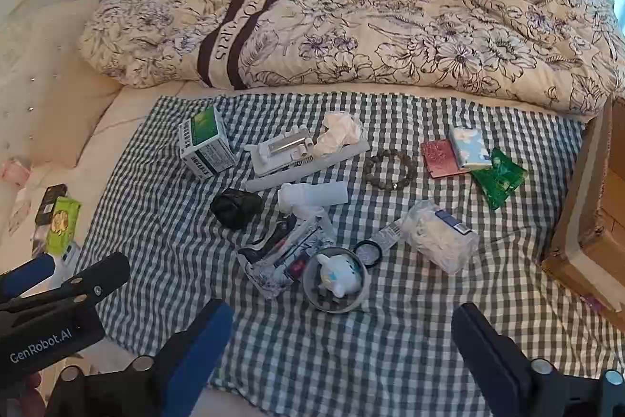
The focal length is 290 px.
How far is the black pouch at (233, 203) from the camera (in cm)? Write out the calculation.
Real span ≈ 6.4 cm
Edge pixels: (221, 191), (251, 221)
Span in pixels = √((251 − 221)² + (221 − 191)²) = 42 px
Distance = focal length × real span ÷ span in pixels = 290 × 6.4 ÷ 42 = 44.2 cm
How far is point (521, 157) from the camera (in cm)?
41.3
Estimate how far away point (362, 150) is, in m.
0.48
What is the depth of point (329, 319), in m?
0.39
